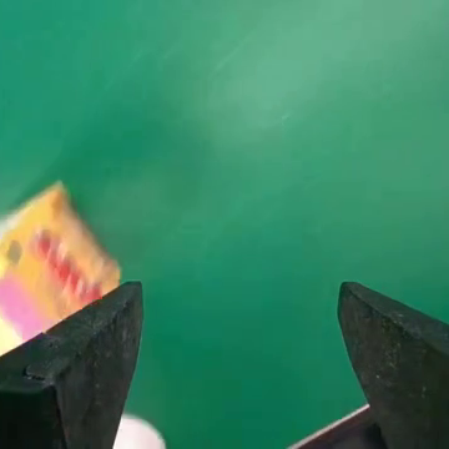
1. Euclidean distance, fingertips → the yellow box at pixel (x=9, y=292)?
8.9 cm.
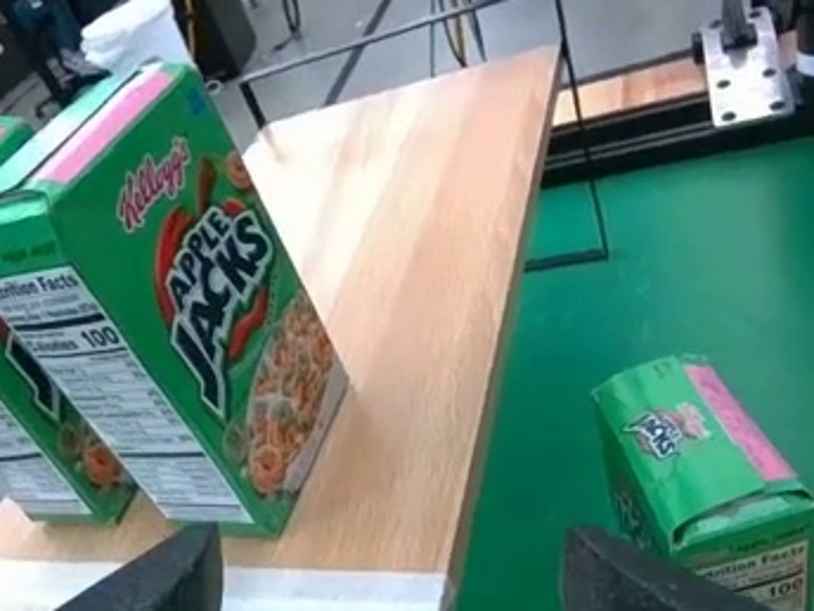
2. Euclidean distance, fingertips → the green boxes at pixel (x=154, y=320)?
10.9 cm.
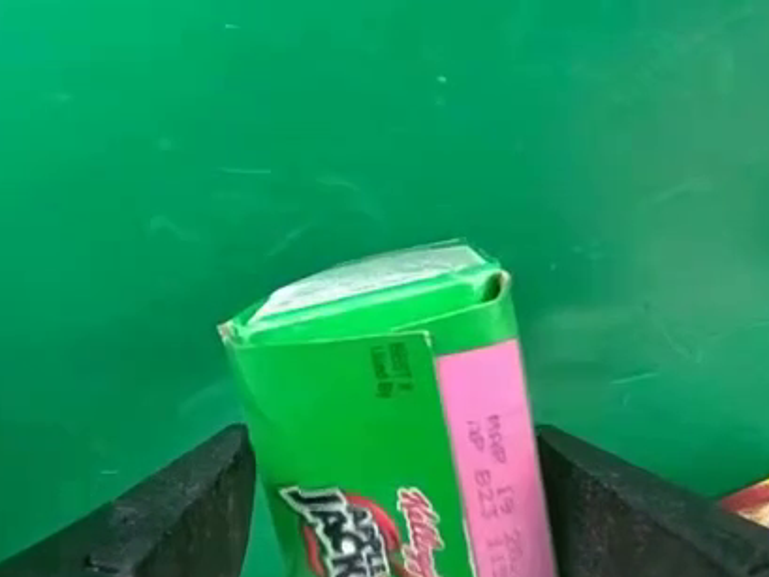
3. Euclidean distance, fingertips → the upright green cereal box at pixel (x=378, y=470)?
2.3 cm.
